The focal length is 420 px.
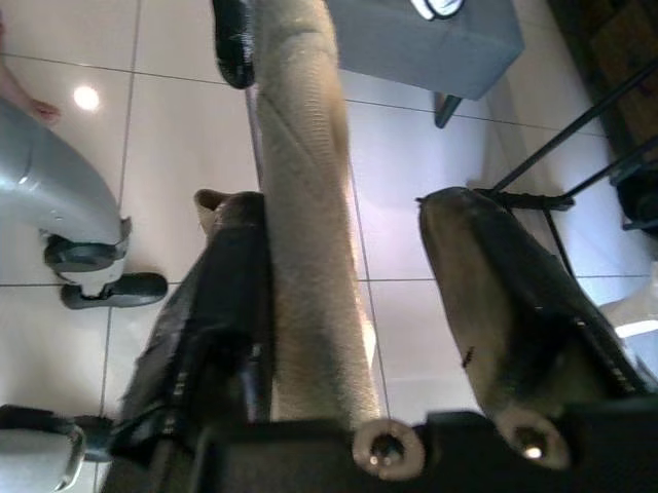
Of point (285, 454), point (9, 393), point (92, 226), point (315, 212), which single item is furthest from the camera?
point (9, 393)

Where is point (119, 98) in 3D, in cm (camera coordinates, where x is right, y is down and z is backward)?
(-49.2, -33.4, -97.1)

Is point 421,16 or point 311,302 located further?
point 421,16

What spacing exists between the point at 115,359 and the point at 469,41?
0.998 meters

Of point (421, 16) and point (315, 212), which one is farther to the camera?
point (421, 16)

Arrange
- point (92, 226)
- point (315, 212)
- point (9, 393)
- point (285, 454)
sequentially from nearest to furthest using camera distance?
point (285, 454) → point (315, 212) → point (92, 226) → point (9, 393)

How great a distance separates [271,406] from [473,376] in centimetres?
3.8

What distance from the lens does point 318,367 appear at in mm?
70

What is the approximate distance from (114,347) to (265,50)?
0.786 metres

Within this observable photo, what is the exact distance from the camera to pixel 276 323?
7.2 cm

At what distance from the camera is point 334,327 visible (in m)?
0.072

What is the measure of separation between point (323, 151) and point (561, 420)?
0.059 m

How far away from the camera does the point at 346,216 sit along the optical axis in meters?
0.082

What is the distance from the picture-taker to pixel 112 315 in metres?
0.764

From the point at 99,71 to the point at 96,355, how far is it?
68.0cm

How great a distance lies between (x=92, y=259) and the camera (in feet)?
1.719

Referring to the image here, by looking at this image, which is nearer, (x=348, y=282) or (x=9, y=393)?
(x=348, y=282)

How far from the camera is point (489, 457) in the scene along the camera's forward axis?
55 millimetres

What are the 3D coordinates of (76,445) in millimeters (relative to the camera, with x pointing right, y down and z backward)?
(-266, 218, -435)

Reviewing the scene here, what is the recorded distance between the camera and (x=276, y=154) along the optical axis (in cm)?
7.9

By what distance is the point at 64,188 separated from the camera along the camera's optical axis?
0.402 metres

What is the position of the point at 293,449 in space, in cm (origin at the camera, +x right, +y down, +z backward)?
(-0.5, 2.9, -5.6)

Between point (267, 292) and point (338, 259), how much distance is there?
14 mm
